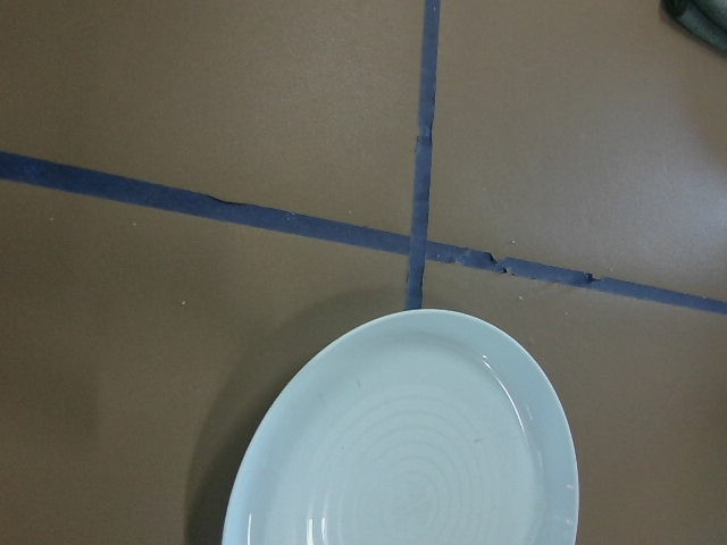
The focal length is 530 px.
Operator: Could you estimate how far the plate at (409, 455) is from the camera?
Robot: 254 millimetres.
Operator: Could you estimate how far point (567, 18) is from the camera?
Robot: 338 millimetres.
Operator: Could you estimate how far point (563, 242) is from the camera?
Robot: 320 millimetres.
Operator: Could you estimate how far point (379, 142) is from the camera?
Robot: 263 millimetres.
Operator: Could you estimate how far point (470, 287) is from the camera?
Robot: 283 millimetres.
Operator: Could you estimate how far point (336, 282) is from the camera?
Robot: 246 millimetres.
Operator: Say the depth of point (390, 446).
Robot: 250 millimetres.
